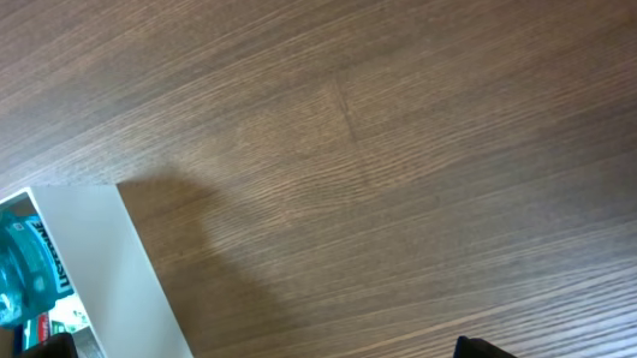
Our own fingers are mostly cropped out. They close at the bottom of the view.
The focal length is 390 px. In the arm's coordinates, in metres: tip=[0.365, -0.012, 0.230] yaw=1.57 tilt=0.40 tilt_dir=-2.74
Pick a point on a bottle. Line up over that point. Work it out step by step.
Bottle: pixel (3, 273)
Where the gripper would land: (322, 233)
Error right in the picture ≈ -0.185 m
Error up in the picture ≈ -0.014 m
Picture right, in the arm's axes = (cos(yaw), sin(yaw)) = (cos(1.57), sin(1.57)) = (0.001, 1.000)
Picture up, in the arm's axes = (-sin(yaw), cos(yaw)) = (-1.000, 0.001)
Move = error right · picture right + error up · picture up = -0.185 · (0.001, 1.000) + (-0.014) · (-1.000, 0.001) = (0.014, -0.185) m
Goal = tip + move = (0.365, -0.012) + (0.014, -0.185) = (0.379, -0.197) m
Length of the move = √(0.014² + (-0.185)²) = 0.186 m
Lined up before the move (within 0.02 m)? 0.186 ≥ 0.02, so no
